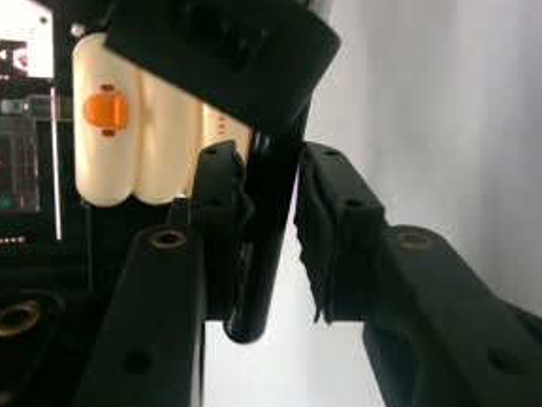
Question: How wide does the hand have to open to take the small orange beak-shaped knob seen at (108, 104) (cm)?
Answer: Roughly 2.2 centimeters.

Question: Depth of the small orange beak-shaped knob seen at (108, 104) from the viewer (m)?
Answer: The depth is 0.205 meters.

